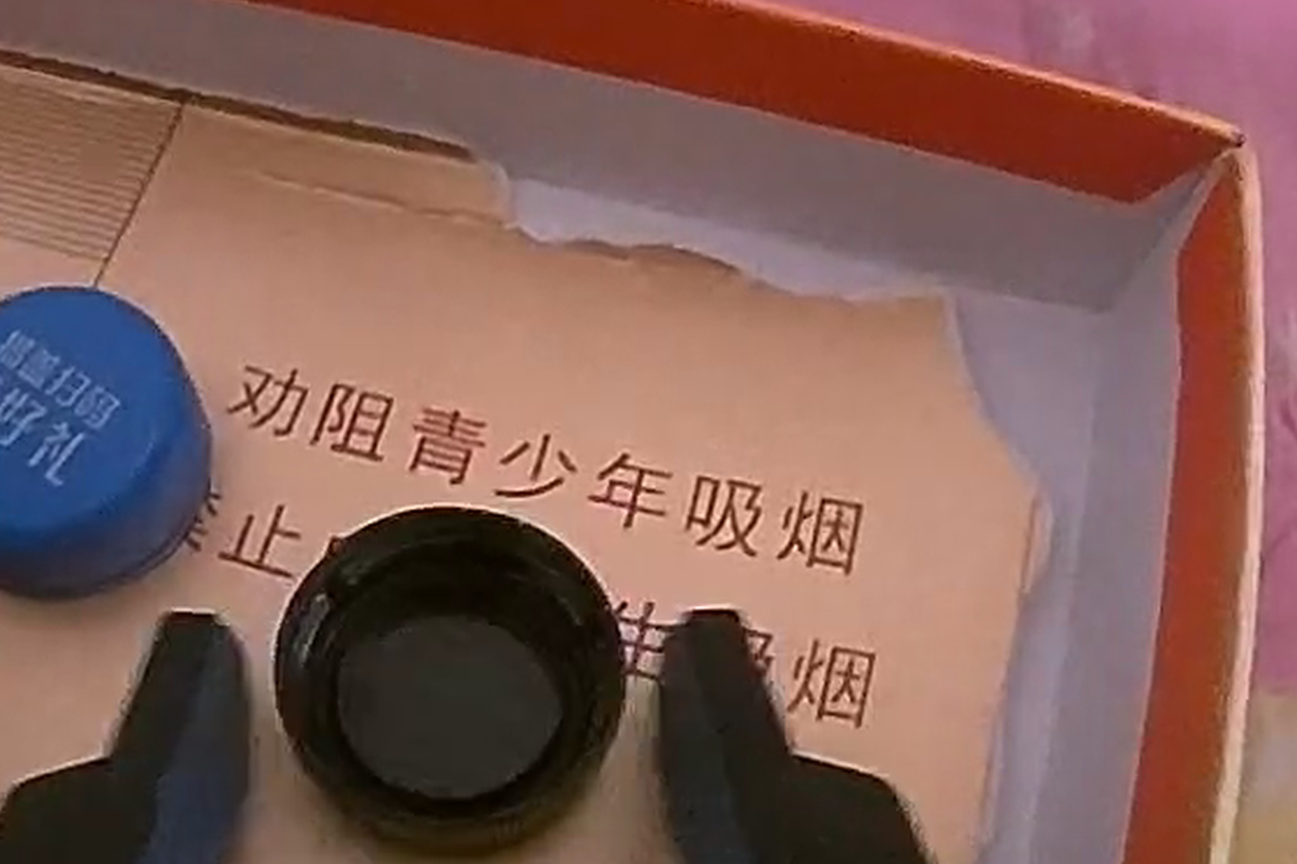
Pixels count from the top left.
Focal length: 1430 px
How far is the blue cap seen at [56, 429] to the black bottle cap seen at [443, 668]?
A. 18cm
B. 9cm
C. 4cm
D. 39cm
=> C.
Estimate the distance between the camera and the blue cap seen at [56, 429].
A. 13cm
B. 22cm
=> A.
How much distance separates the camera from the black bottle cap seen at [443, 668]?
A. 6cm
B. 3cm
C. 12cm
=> C.
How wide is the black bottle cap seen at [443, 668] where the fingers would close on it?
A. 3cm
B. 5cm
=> A.
